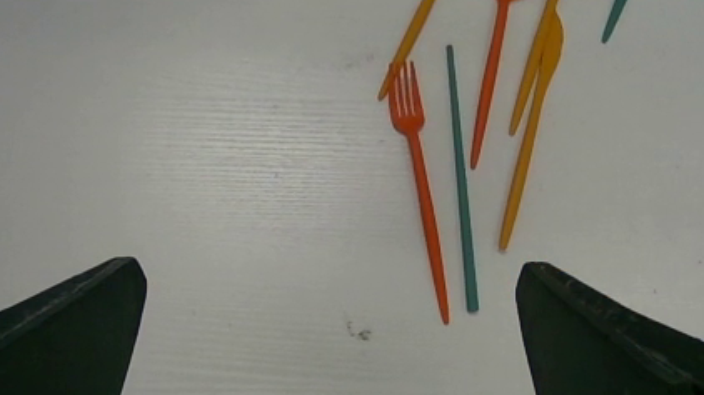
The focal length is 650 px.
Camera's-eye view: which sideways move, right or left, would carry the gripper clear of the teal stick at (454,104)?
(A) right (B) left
B
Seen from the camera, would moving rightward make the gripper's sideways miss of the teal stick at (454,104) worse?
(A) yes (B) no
B
